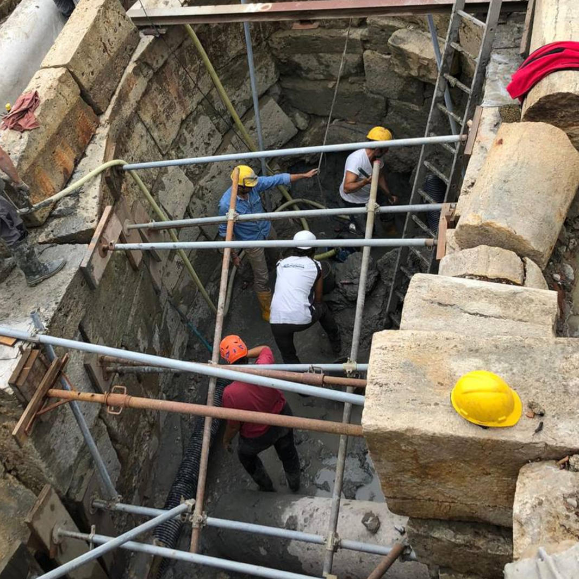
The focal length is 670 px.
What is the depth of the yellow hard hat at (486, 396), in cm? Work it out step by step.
Endpoints: (450, 401), (521, 401)
True size ≈ 23.8 cm
Size in pixels = 521 - 450 = 71 px
Distance from the camera = focal length × true size / size in pixels = 670 × 23.8 / 71 = 224.6 cm
